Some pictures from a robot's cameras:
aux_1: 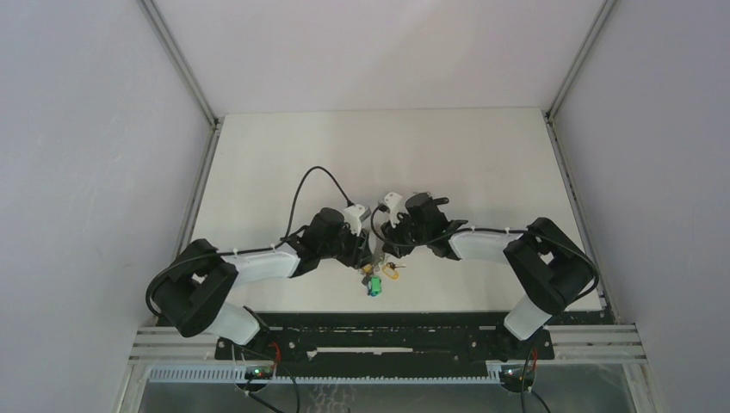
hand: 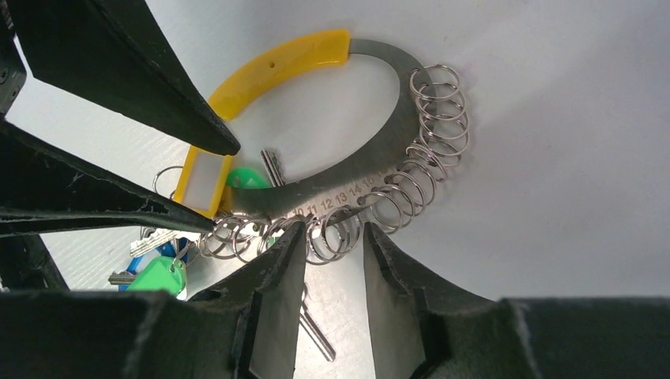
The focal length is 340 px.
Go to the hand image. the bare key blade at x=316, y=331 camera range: 17.3 centimetres
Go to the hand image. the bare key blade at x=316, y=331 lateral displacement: Left by 0.9 centimetres
